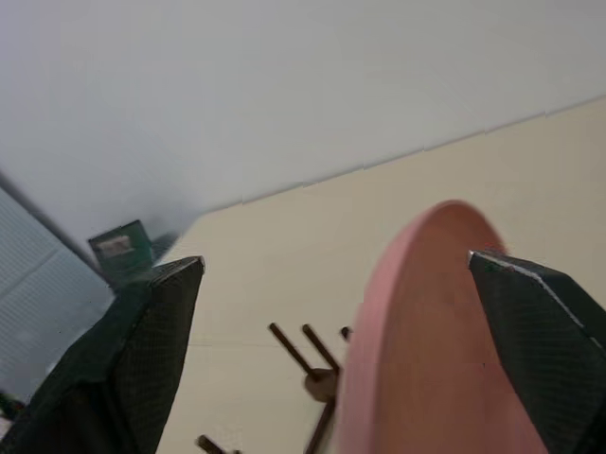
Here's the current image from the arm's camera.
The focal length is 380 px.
The camera sees point (186, 330) at a depth of 9.0 centimeters.
The distance between the lens and point (575, 328) is 6.3 centimeters.
In the real scene, point (186, 330) and point (172, 323) are separated by 1.0 centimeters, point to point.
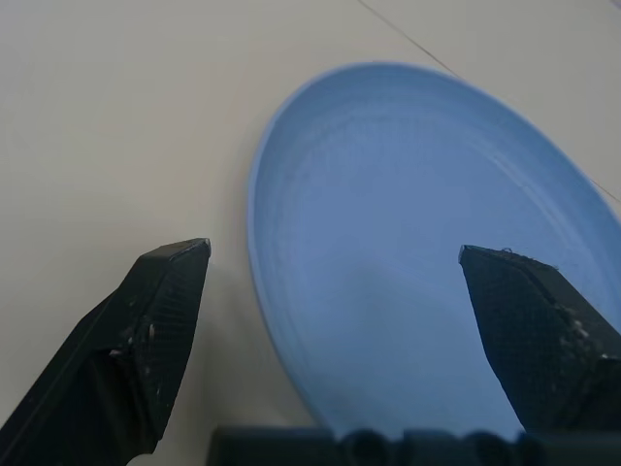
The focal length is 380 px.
The camera sees point (335, 226) at a depth of 14.9 centimeters.
The distance between the lens and point (461, 139) is 20.3 centimeters.
In the real scene, point (461, 135) and point (307, 303) are separated by 13.5 centimeters, point to point.
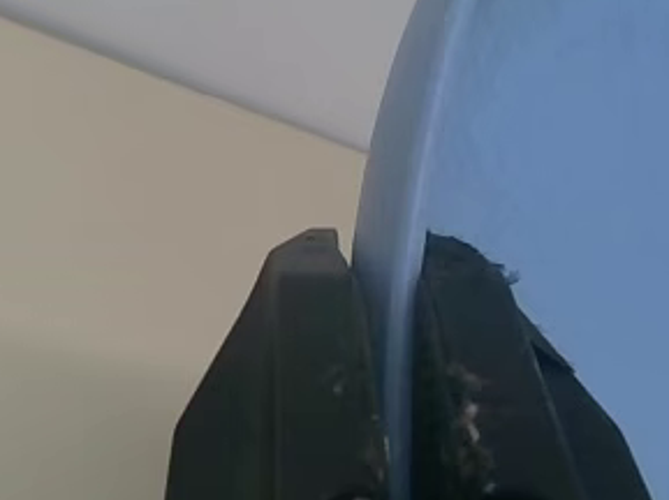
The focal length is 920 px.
The camera sees point (394, 223) at a depth of 8.2 centimeters.
The distance between the lens and point (568, 401) is 7.1 centimeters.
In the real scene, point (447, 468) and point (93, 70) are separated by 48.0 centimeters, point to point.
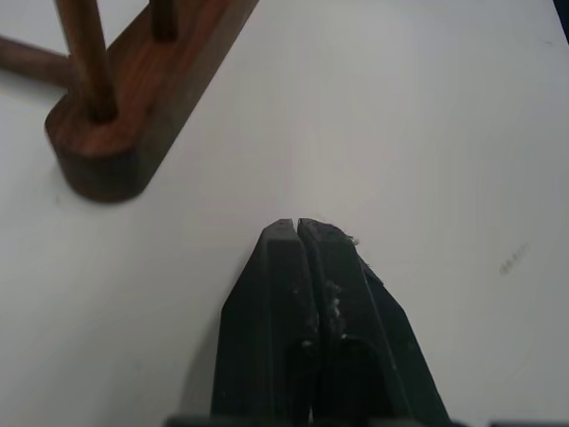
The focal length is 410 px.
The camera sees point (129, 55) at a depth of 11.8 centimeters.
The distance between the lens and point (213, 156) is 12.6 centimeters.
In the real scene, point (157, 128) and point (213, 156) are separated by 2.1 centimeters, point to point.
